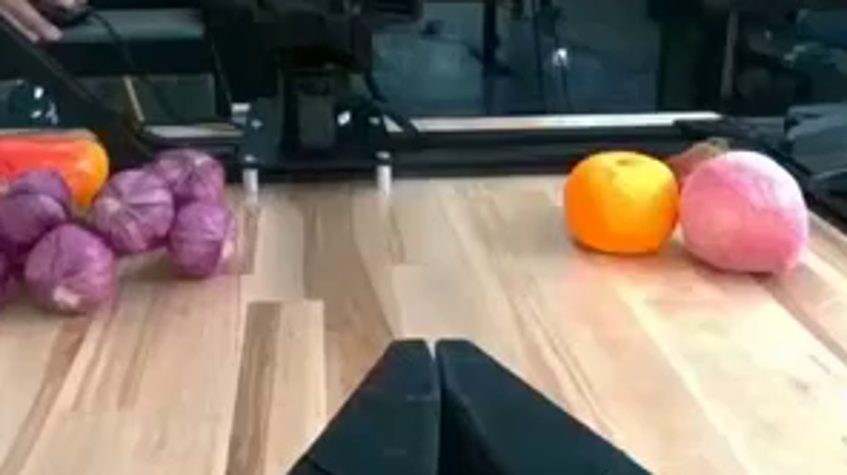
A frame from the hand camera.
Query: Tell me how wide the orange seen at (x=619, y=184) is. Roughly is fine.
Result: 7 cm
Query: Report the depth value at the orange seen at (x=619, y=184). Roughly is fine.
Result: 60 cm
